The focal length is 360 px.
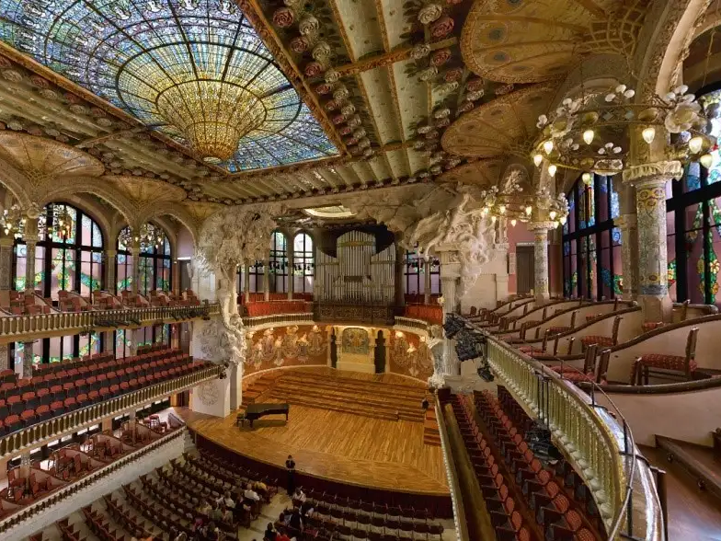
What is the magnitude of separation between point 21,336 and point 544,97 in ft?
45.5

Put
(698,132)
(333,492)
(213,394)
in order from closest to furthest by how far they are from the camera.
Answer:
(698,132)
(333,492)
(213,394)

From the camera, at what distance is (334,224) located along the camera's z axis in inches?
875

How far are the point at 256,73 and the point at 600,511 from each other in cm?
721

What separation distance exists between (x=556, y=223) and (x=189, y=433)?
50.7ft

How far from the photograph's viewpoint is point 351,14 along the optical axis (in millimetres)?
4800

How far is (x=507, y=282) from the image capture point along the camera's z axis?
42.9ft

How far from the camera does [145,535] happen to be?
8.90 m

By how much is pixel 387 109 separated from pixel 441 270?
6.36 meters

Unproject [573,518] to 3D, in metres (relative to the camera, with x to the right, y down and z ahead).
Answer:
(2.19, 2.60, 4.00)

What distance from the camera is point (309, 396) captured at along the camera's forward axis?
692 inches

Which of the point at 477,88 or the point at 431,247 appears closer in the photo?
the point at 477,88

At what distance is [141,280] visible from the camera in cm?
1674

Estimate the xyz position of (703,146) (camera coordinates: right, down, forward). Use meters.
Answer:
(3.62, -1.32, 4.23)

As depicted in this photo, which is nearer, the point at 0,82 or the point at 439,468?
the point at 0,82

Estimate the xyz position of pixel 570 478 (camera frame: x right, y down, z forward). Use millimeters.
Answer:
(2690, 2711, 4967)

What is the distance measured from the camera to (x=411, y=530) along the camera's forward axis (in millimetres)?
8852

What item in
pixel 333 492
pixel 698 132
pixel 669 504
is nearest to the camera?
pixel 669 504

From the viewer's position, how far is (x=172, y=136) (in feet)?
28.8

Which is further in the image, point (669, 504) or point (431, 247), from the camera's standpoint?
point (431, 247)

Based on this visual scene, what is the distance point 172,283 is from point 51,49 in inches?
582

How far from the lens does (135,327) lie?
12405 millimetres

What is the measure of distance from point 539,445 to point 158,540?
965 cm
